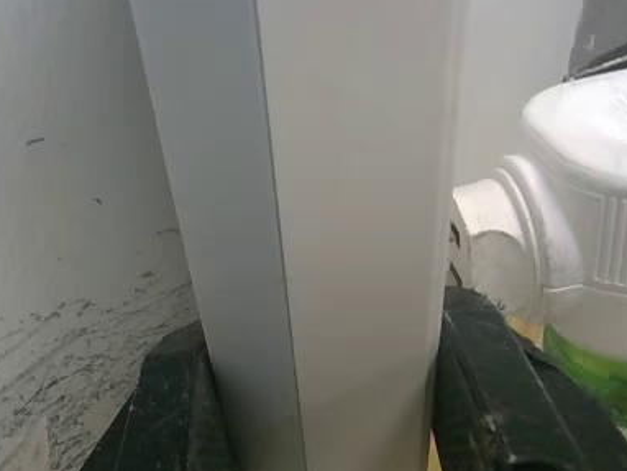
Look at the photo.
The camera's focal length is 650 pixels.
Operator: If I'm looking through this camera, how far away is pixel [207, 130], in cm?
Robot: Close to 6.2 centimetres.
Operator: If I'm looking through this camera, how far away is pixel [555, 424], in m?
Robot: 0.064 metres, roughly.
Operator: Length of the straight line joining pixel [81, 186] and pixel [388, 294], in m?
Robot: About 0.060 metres apart.
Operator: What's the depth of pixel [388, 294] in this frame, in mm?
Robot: 70 millimetres or so.
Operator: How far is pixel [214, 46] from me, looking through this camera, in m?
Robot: Estimated at 0.058 metres.
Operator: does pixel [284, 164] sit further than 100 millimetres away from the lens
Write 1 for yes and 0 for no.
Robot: 0
